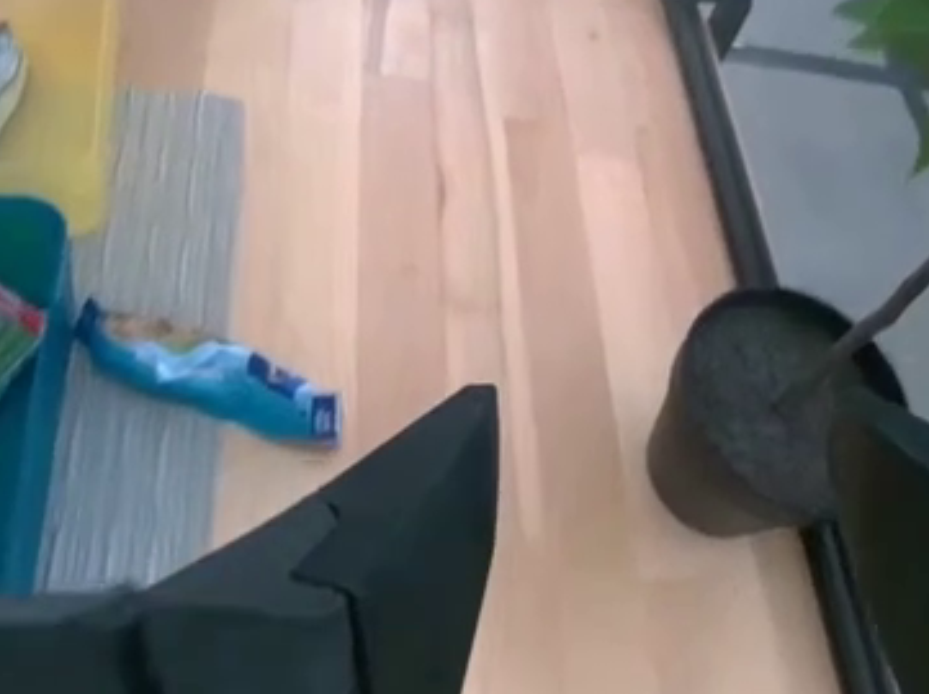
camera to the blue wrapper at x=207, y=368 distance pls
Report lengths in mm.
381 mm

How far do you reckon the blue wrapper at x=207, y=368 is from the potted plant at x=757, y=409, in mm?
256 mm

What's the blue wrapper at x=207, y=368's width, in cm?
3.4 cm

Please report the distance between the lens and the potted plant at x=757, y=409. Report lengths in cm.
38.8 cm

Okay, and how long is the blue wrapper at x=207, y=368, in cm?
12.6 cm

